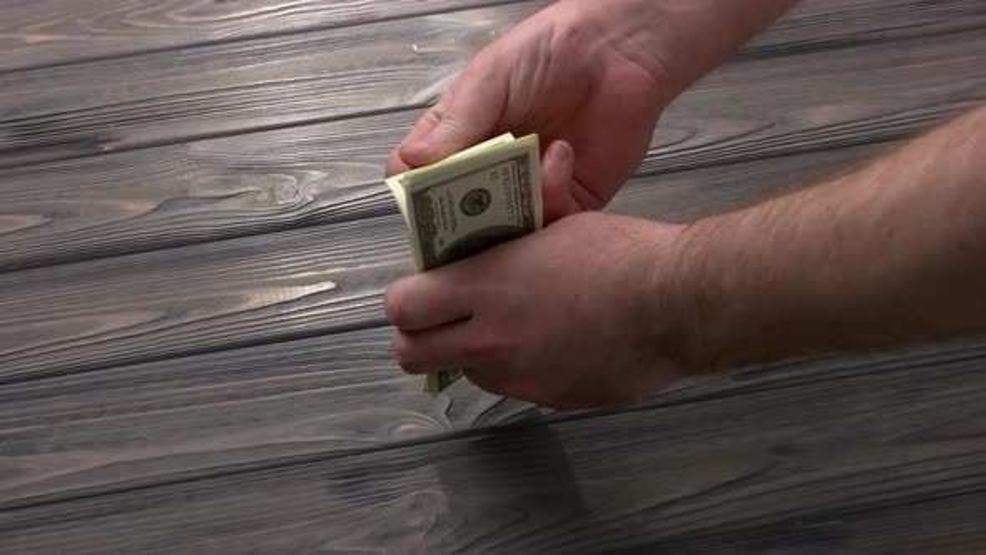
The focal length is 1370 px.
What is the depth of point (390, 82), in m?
0.946
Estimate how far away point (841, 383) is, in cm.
76.4
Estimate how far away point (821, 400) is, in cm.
75.9
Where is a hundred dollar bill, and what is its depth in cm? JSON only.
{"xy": [470, 208], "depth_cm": 66.1}
